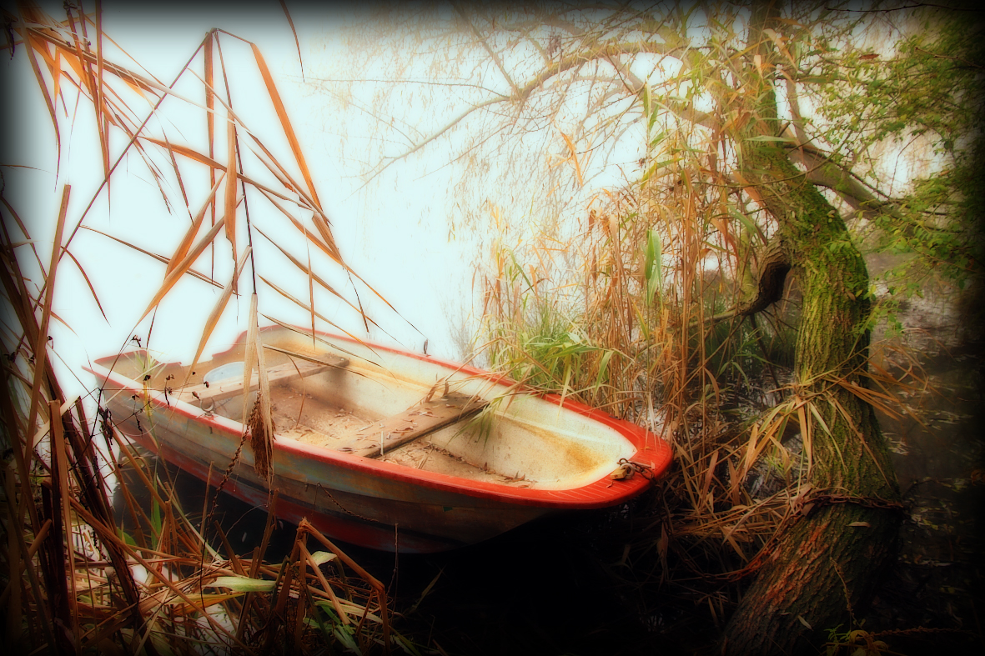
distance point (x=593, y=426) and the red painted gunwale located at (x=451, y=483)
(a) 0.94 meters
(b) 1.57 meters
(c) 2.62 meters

a

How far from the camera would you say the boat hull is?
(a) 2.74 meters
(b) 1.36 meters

a

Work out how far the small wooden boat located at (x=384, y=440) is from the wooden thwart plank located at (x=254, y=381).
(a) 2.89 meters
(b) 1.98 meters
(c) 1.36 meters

c

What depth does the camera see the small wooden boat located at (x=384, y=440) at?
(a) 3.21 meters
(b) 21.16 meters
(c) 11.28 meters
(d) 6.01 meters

a

